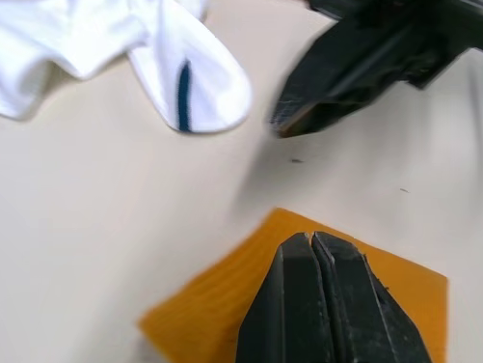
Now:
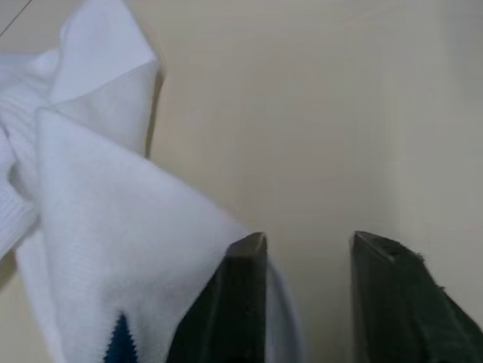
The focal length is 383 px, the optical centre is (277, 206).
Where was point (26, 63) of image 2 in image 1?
out of view
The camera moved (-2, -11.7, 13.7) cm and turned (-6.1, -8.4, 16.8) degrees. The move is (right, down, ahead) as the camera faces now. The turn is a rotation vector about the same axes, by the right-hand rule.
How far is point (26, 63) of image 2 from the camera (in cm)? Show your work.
Match in image 1: out of view, so can't triangulate
Depth: about 15.9 cm
